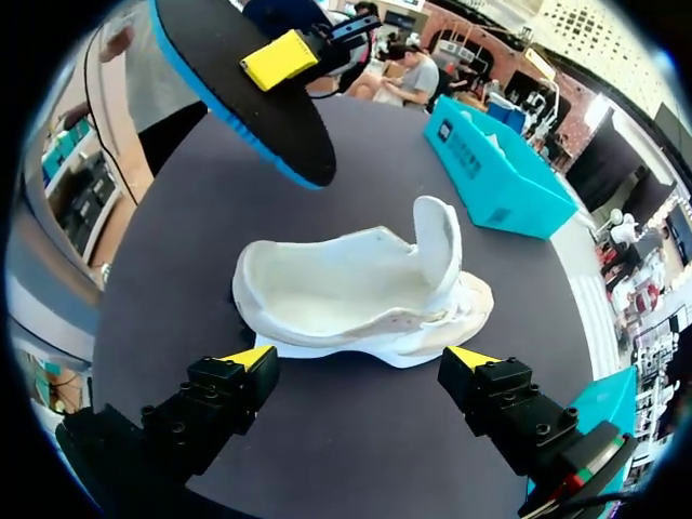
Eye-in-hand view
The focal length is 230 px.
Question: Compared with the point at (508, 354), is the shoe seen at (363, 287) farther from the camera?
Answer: no

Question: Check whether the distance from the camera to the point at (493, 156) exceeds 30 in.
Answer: no

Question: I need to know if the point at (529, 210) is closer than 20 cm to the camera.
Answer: no

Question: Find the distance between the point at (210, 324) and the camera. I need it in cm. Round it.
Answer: 21 cm

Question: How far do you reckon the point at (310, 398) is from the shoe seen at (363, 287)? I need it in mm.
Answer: 131 mm

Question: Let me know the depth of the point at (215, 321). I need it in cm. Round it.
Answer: 22 cm

